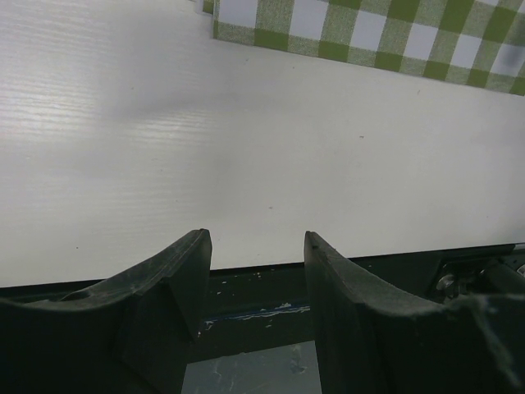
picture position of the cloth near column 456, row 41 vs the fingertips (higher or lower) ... higher
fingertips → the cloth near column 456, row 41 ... 24.8 centimeters
